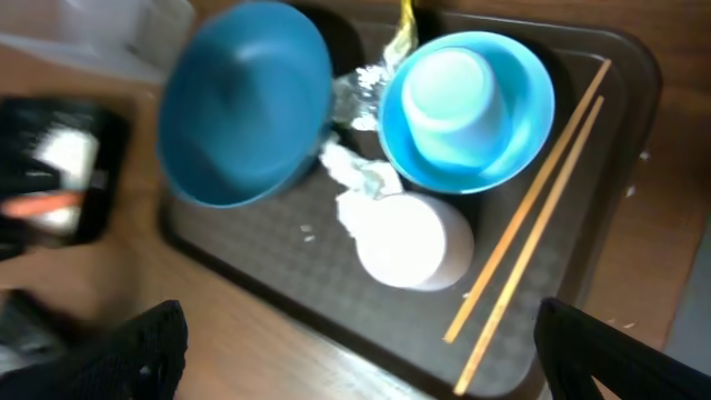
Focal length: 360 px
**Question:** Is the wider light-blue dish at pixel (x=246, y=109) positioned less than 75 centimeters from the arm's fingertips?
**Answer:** Yes.

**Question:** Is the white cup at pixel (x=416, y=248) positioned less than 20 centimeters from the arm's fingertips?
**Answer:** Yes.

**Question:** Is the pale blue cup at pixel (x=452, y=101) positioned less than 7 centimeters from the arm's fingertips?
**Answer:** No.

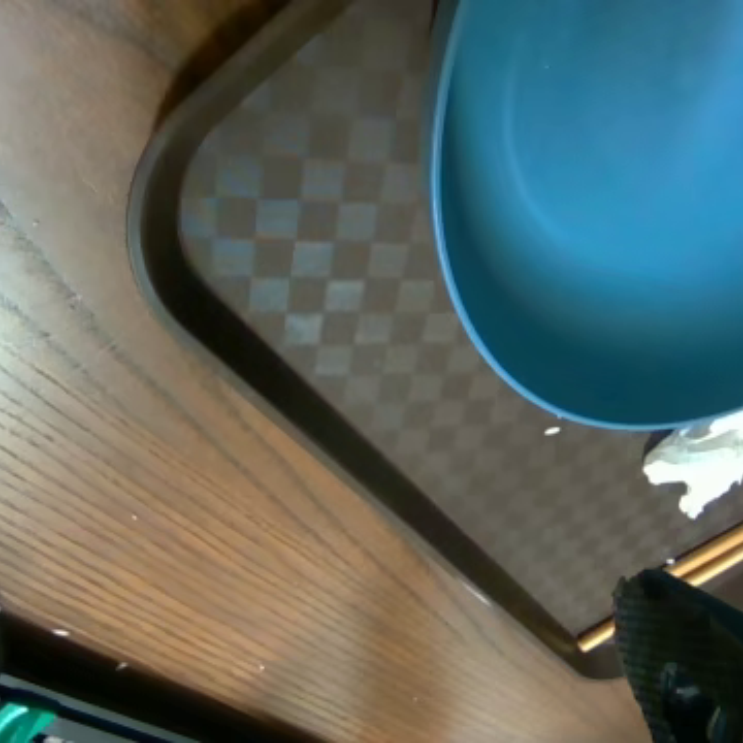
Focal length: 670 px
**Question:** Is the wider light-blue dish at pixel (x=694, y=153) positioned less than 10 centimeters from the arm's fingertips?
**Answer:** No.

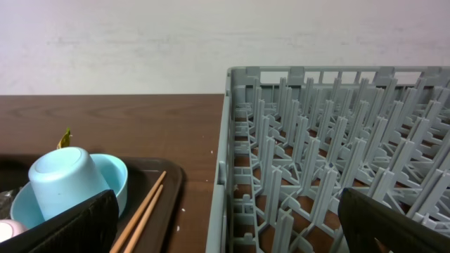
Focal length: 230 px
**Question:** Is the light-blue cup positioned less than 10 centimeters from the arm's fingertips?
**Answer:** No.

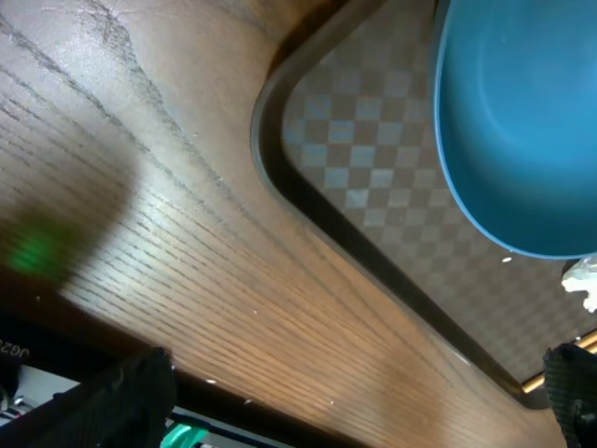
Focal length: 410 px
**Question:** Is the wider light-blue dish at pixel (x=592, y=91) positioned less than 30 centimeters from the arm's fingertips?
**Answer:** Yes.

